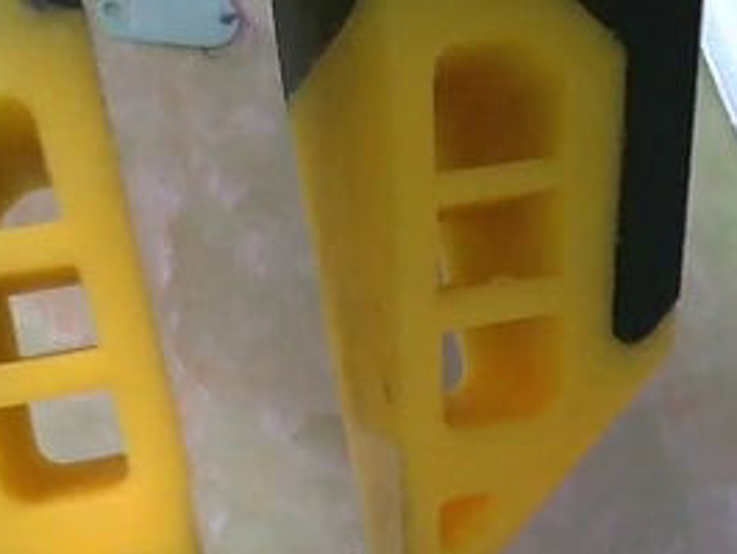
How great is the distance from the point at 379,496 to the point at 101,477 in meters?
0.029

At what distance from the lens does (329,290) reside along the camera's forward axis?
0.123 metres

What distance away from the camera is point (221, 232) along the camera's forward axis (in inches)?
13.97

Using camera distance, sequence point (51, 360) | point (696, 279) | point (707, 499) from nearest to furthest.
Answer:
point (51, 360) < point (707, 499) < point (696, 279)

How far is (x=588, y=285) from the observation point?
0.309 feet

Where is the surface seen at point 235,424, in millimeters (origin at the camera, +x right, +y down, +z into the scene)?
(-41, 46, 332)

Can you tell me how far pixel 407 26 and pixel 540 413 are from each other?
0.120 ft

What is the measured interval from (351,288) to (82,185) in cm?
3.5

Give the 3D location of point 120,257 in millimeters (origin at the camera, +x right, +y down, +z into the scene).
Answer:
(-19, -1, 83)

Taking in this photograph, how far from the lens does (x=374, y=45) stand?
86 mm

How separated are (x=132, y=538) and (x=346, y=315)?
0.034m

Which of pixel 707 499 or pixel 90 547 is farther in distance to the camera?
pixel 707 499

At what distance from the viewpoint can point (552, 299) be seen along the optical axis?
0.094 metres

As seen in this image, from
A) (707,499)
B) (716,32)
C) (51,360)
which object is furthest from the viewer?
(716,32)

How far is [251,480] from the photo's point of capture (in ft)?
1.075

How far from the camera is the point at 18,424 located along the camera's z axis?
9.3 cm

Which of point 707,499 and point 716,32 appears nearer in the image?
point 707,499

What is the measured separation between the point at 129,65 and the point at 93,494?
29.5 centimetres

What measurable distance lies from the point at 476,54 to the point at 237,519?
256 millimetres

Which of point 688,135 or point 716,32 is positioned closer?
point 688,135

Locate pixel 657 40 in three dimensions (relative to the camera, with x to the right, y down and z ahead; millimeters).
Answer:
(23, -19, 88)

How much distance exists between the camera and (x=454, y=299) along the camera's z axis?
92mm

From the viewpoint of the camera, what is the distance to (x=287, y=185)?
37.0 centimetres
